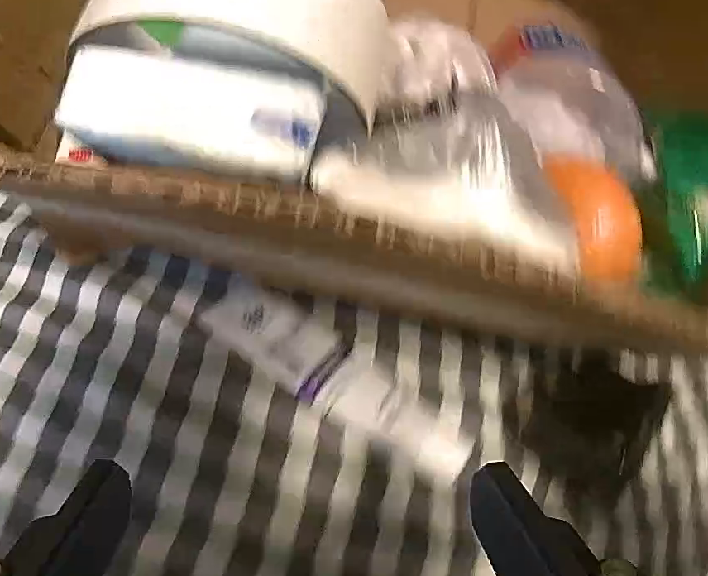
1. Do you think point x=351, y=532 or point x=603, y=321 is closer to the camera? Tell me briefly.
I'd say point x=603, y=321.
2. Do you think point x=344, y=444 or point x=372, y=260 is closer to the camera? Tell me briefly.
I'd say point x=372, y=260.
3. Do you think point x=345, y=314 or point x=361, y=240 is closer to the camera? Tell me briefly.
I'd say point x=361, y=240.
4. In this image, is point x=446, y=349 over 50 cm away from the camera?
no
5. how far is it point x=351, y=532 to point x=446, y=349
Answer in cm. No need to be exact. Tell me briefly.
I get 9 cm.
6. In three-dimensional space, how far apart are point x=344, y=444 and point x=345, y=314? Answer in cm. No need to be exact. Tell me briefly.
Around 6 cm, point to point.
7. How much distance lies between point x=372, y=260 and point x=603, y=321, point to point? Answer in cm. No need to be exact. Tell me briefly.
It comes to 6 cm.
